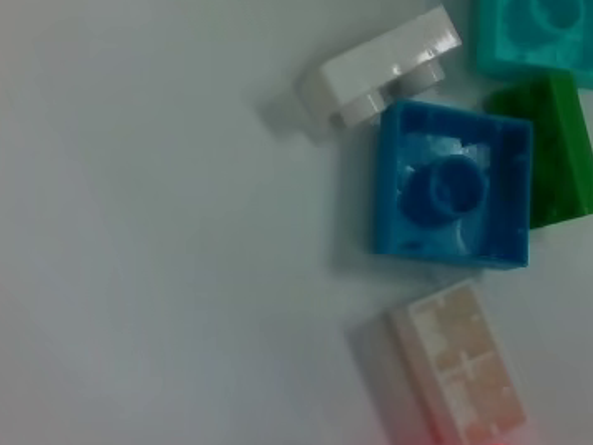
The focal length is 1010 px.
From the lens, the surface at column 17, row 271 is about 0.188 m away.
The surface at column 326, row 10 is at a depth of 0.216 m.
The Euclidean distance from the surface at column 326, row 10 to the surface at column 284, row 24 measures 0.010 m.
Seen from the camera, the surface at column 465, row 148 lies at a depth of 0.215 m.
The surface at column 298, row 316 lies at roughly 0.204 m from the camera.
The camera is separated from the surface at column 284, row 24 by 0.212 m.
